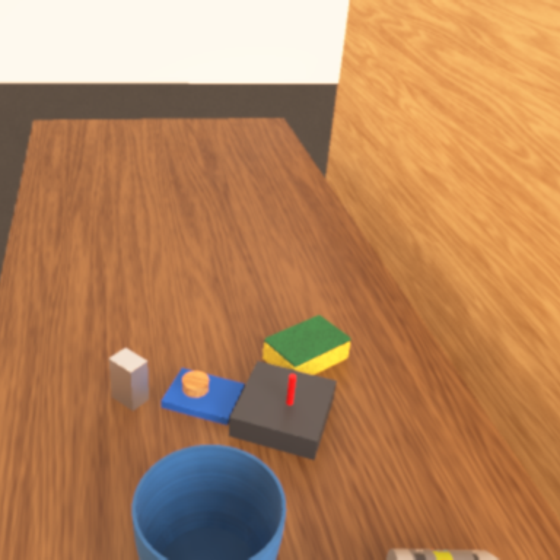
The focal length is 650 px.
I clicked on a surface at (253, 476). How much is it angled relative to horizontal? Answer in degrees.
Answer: 88°.
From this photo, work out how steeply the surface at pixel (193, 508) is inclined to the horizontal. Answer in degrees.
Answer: 75°.
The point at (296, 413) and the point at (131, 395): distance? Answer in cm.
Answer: 20 cm.
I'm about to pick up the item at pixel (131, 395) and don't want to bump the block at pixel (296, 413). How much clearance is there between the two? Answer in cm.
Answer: 12 cm.
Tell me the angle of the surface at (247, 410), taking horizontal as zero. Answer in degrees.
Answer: 0°.
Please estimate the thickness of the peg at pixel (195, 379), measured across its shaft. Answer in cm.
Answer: 3 cm.
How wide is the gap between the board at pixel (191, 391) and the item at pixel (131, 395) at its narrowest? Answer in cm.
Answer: 2 cm.
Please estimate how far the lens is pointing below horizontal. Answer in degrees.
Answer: 33°.
